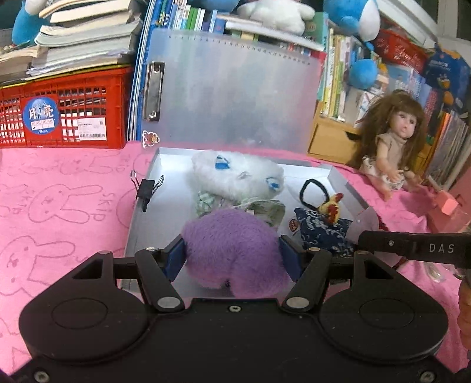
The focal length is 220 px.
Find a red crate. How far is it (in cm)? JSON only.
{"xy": [61, 120], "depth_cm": 30.3}
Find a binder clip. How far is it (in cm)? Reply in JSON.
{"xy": [146, 188], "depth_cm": 22.3}
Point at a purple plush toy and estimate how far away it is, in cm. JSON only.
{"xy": [231, 246], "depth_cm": 13.0}
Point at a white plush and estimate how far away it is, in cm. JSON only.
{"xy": [247, 176], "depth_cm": 18.6}
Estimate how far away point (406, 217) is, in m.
0.337
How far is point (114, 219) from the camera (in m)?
0.219
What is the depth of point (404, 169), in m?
0.428
